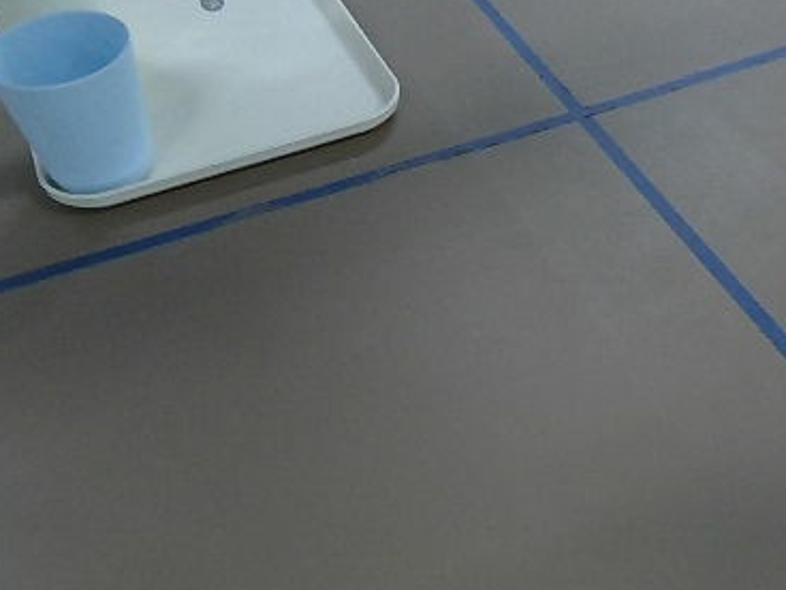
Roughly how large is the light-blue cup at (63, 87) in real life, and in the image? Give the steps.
True size ≈ 10.1 cm
Endpoints: (49, 15), (84, 191)
Apparent size = √((84 − 49)² + (191 − 15)²) = 179 px
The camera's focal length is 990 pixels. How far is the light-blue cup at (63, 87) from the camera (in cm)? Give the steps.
Distance from the camera = focal length × true size ÷ apparent size = 990 × 10.1 ÷ 179 = 55.9 cm
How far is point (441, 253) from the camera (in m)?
0.547
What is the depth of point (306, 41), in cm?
68.9
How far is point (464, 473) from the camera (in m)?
0.448
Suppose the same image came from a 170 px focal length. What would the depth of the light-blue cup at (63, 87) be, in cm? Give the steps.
Distance from the camera = focal length × true size ÷ apparent size = 170 × 10.1 ÷ 179 = 9.6 cm
